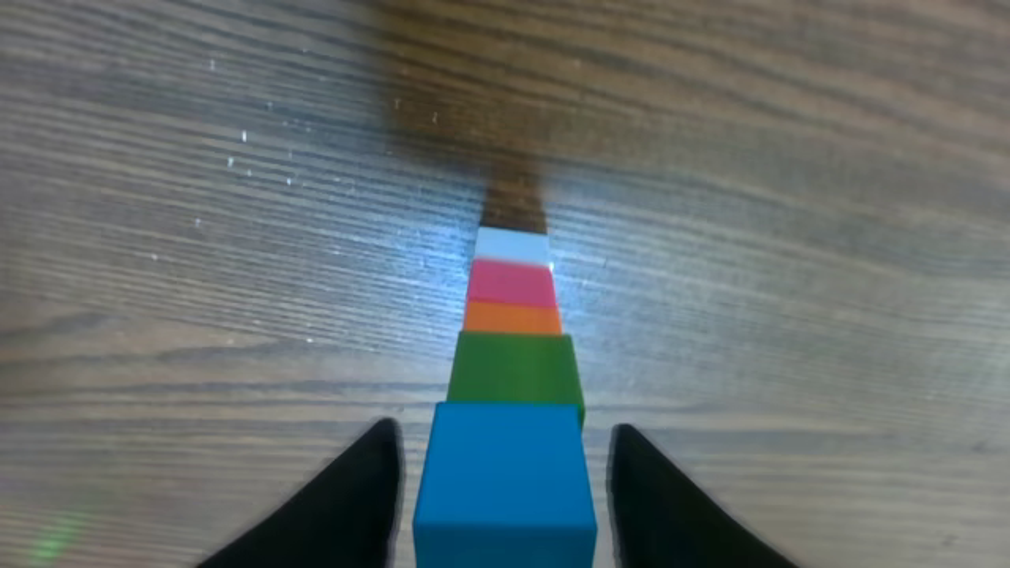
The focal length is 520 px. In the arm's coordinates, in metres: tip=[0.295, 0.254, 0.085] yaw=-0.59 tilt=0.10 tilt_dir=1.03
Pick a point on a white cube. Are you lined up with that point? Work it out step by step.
White cube: pixel (513, 246)
Where the gripper would land: (509, 265)
Offset right in the image ≈ 0.002 m
Offset up in the image ≈ 0.013 m
Image right, in the arm's axes = (cos(yaw), sin(yaw)) = (cos(-0.59), sin(-0.59)) = (0.831, -0.556)
Image up, in the arm's axes = (-sin(yaw), cos(yaw)) = (0.556, 0.831)
Move = offset right × image right + offset up × image up = 0.002 × (0.831, -0.556) + 0.013 × (0.556, 0.831) = (0.009, 0.010) m
New position = tip + move = (0.295, 0.254) + (0.009, 0.010) = (0.304, 0.264) m
Distance to move = √(0.009² + 0.010²) = 0.013 m
Lined up (within 0.02 m)? 0.013 < 0.02, so yes
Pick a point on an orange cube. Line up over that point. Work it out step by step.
Orange cube: pixel (512, 321)
Where the gripper would land: (509, 265)
Offset right in the image ≈ 0.002 m
Offset up in the image ≈ 0.012 m (measured parallel to the ground, though from here the point appears below the landing spot)
Image right, in the arm's axes = (cos(yaw), sin(yaw)) = (cos(-0.59), sin(-0.59)) = (0.831, -0.556)
Image up, in the arm's axes = (-sin(yaw), cos(yaw)) = (0.556, 0.831)
Move = offset right × image right + offset up × image up = 0.002 × (0.831, -0.556) + 0.012 × (0.556, 0.831) = (0.008, 0.009) m
New position = tip + move = (0.295, 0.254) + (0.008, 0.009) = (0.303, 0.263) m
Distance to move = √(0.008² + 0.009²) = 0.012 m
Already lined up (within 0.02 m)? 0.012 < 0.02, so yes
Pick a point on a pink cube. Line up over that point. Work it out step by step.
Pink cube: pixel (512, 283)
Where the gripper would land: (509, 265)
Offset right in the image ≈ 0.001 m
Offset up in the image ≈ 0.013 m (measured parallel to the ground, though from here the point appears below the landing spot)
Image right, in the arm's axes = (cos(yaw), sin(yaw)) = (cos(-0.59), sin(-0.59)) = (0.831, -0.556)
Image up, in the arm's axes = (-sin(yaw), cos(yaw)) = (0.556, 0.831)
Move = offset right × image right + offset up × image up = 0.001 × (0.831, -0.556) + 0.013 × (0.556, 0.831) = (0.008, 0.010) m
New position = tip + move = (0.295, 0.254) + (0.008, 0.010) = (0.303, 0.264) m
Distance to move = √(0.008² + 0.010²) = 0.013 m
Already lined up (within 0.02 m)? 0.013 < 0.02, so yes
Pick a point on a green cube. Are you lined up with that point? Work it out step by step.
Green cube: pixel (516, 371)
Where the gripper would land: (509, 265)
Offset right in the image ≈ 0.002 m
Offset up in the image ≈ 0.011 m (measured parallel to the ground, though from here the point appears below the landing spot)
Image right, in the arm's axes = (cos(yaw), sin(yaw)) = (cos(-0.59), sin(-0.59)) = (0.831, -0.556)
Image up, in the arm's axes = (-sin(yaw), cos(yaw)) = (0.556, 0.831)
Move = offset right × image right + offset up × image up = 0.002 × (0.831, -0.556) + 0.011 × (0.556, 0.831) = (0.008, 0.008) m
New position = tip + move = (0.295, 0.254) + (0.008, 0.008) = (0.303, 0.262) m
Distance to move = √(0.008² + 0.008²) = 0.011 m
Lined up (within 0.02 m)? 0.011 < 0.02, so yes
